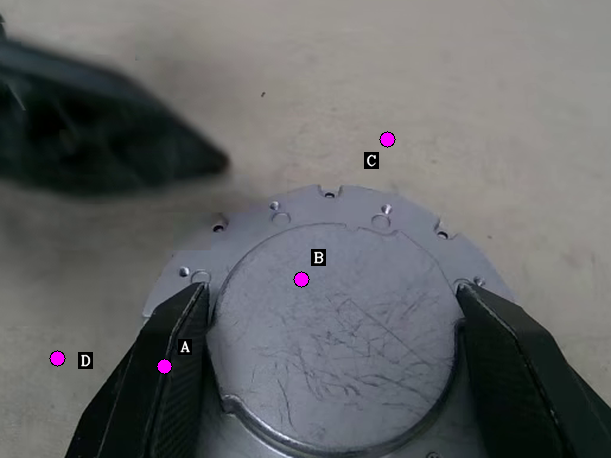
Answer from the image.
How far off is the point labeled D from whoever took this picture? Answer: Approximately 0.12 m
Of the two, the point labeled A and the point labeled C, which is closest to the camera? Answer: The point labeled A
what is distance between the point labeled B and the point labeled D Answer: Approximately 0.07 m
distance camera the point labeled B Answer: Approximately 0.11 m
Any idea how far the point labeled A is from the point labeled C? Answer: Approximately 0.13 m
